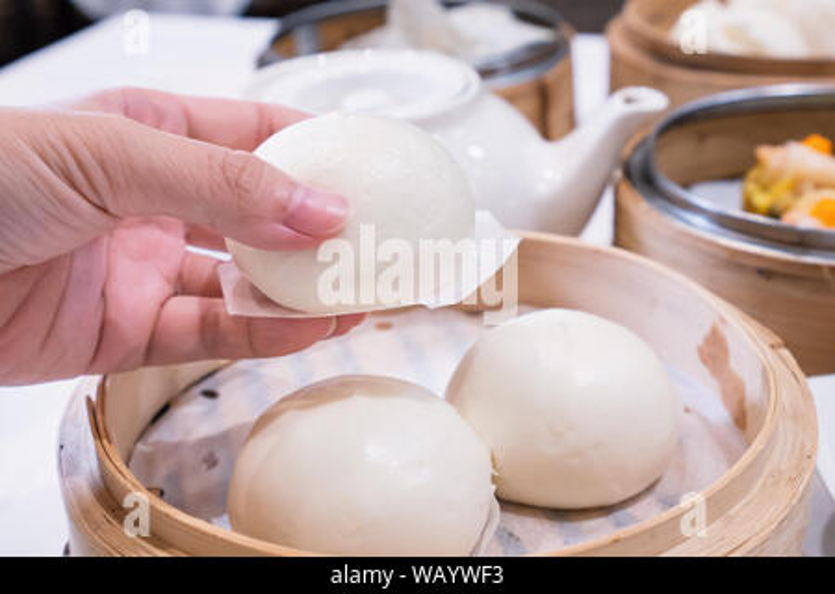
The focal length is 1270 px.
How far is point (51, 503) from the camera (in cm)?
34.7
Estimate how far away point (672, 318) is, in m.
0.34
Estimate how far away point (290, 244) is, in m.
0.27
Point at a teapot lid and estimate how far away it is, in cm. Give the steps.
Pixel: (368, 82)
Edges: (251, 82), (479, 84)
Size in pixels = √((479 − 251)² + (84 − 82)²) = 228 px
Physical size ≈ 7.3 cm
Depth = focal length × physical size / size in pixels = 1270 × 7.3 / 228 = 40.7 cm
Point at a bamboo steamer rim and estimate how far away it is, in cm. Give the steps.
Pixel: (732, 477)
Edges: (69, 505), (809, 400)
Size in pixels = √((809 − 69)² + (505 − 400)²) = 747 px
Physical size ≈ 16.5 cm
Depth = focal length × physical size / size in pixels = 1270 × 16.5 / 747 = 28.1 cm
